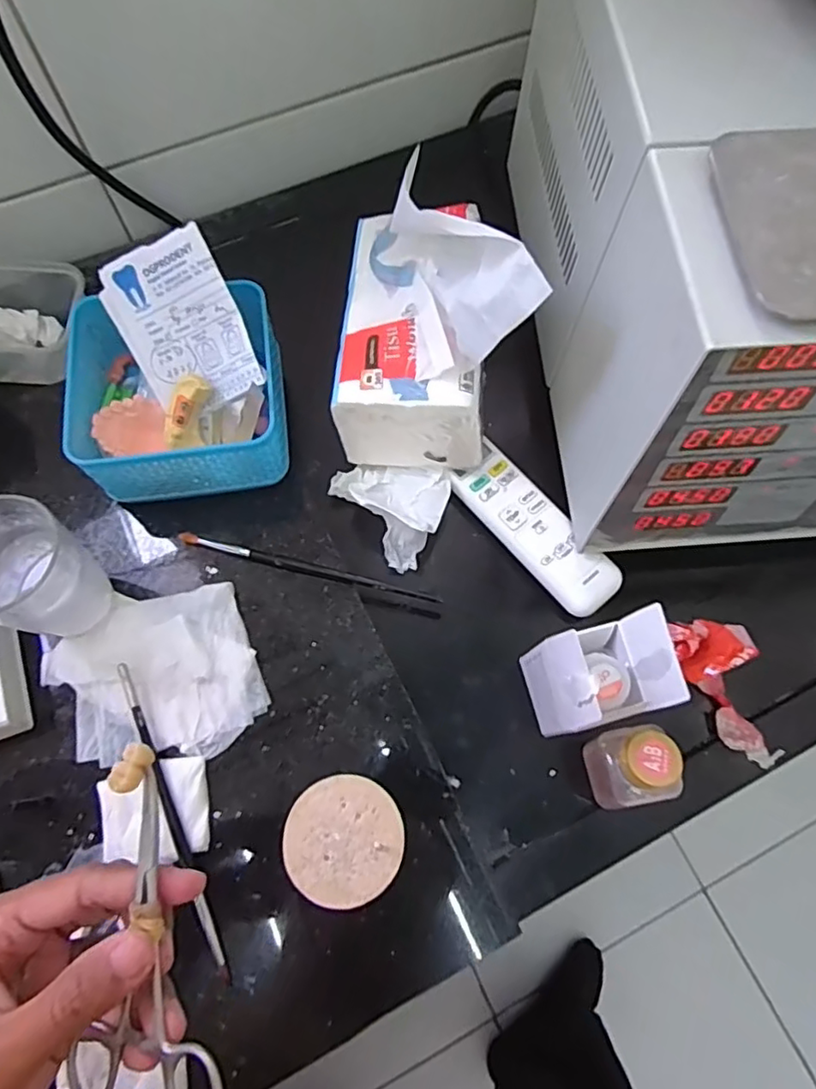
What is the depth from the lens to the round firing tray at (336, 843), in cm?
35.5
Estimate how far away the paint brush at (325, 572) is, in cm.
41.5
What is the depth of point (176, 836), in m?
0.350
